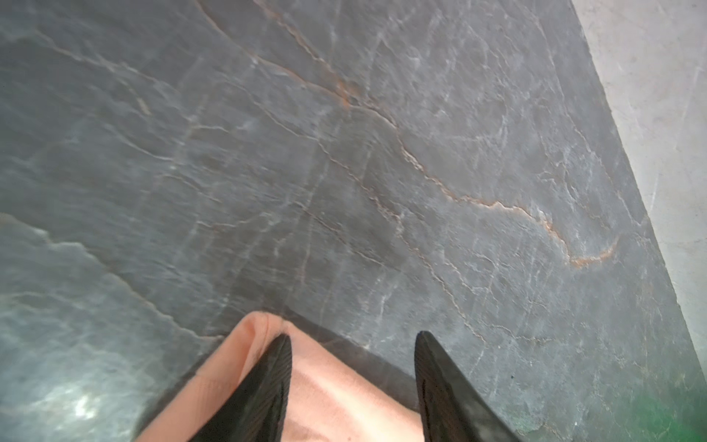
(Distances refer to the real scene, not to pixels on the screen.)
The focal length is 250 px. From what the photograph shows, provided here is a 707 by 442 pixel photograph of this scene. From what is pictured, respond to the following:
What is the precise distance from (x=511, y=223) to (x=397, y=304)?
91 millimetres

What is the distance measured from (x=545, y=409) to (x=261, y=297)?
0.719ft

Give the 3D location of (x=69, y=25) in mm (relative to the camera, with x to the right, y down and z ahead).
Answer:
(-80, -48, 69)

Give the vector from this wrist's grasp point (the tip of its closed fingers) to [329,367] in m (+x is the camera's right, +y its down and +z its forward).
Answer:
(-0.009, 0.011, 0.010)

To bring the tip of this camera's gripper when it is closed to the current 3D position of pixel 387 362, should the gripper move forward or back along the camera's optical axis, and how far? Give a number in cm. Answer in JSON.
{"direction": "forward", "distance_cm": 2.5}

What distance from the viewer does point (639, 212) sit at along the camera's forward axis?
0.232 metres

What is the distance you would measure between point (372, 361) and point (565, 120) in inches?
7.72

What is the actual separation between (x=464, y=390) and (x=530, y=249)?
13.0 cm

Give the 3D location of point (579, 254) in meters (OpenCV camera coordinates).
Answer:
(0.173, 0.032, 0.189)

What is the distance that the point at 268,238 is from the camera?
0.094 m

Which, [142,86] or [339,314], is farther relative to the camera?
[339,314]

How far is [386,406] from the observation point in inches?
4.56

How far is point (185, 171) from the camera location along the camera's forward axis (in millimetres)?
82

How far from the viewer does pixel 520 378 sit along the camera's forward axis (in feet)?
0.539

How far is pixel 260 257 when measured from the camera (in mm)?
93

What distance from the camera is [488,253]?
0.146m

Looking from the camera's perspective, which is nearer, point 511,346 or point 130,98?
point 130,98

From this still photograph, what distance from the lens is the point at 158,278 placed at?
80mm

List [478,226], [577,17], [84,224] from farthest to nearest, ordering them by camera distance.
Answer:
[577,17], [478,226], [84,224]

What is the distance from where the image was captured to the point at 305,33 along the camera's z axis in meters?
0.096

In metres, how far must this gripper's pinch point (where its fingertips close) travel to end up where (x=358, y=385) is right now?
0.028

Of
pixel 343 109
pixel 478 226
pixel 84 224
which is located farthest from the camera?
pixel 478 226

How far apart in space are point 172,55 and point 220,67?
14mm

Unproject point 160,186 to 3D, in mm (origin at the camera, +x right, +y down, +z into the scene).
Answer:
(-62, -7, 79)

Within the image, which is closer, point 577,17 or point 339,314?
point 339,314

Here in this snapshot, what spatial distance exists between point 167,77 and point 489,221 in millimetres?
161

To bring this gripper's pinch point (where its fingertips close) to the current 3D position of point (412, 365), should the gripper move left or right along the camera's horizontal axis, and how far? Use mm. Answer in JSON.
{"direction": "right", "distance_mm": 31}
